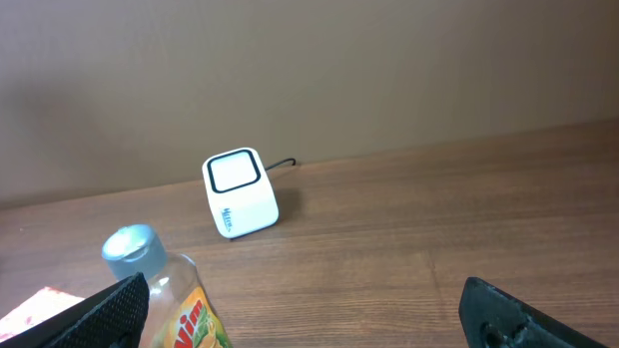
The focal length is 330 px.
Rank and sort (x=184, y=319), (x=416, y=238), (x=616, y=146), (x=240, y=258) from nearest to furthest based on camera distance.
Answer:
(x=184, y=319) < (x=416, y=238) < (x=240, y=258) < (x=616, y=146)

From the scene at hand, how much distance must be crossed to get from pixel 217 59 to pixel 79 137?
1.155 ft

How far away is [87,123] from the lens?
64.2 centimetres

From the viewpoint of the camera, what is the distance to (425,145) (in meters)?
0.613

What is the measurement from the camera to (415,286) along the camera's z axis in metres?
0.324

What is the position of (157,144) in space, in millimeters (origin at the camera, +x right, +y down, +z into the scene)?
(-311, -61, 654)

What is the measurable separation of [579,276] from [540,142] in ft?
1.048

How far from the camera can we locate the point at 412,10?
50.9cm

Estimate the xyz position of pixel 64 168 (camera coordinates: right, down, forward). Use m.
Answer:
(-0.540, -0.013, 0.698)

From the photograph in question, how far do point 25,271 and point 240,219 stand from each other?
1.160ft

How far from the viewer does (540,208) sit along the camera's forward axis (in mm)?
395

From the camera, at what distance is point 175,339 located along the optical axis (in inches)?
7.96

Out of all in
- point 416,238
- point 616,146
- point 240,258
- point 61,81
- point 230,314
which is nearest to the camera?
point 230,314

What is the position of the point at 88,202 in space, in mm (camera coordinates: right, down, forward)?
(-479, 63, 689)

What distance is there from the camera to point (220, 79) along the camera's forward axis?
583mm

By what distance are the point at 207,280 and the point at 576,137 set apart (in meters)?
0.614

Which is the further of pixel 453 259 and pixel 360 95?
pixel 360 95

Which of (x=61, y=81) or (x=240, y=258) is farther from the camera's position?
(x=61, y=81)

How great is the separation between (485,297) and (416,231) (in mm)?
330

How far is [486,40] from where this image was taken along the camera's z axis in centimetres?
52.2

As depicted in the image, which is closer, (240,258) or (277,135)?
(240,258)

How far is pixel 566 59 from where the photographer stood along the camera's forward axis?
0.527 metres

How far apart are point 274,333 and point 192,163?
453 millimetres
